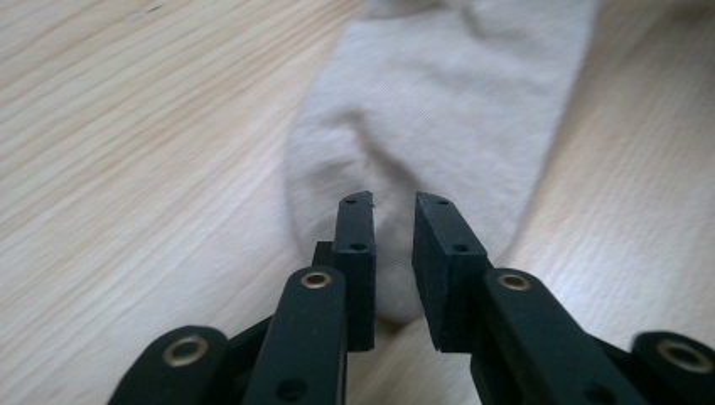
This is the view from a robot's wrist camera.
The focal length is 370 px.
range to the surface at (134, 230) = 117 mm
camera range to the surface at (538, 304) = 62 mm
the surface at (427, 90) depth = 121 mm
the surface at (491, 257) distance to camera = 96 mm
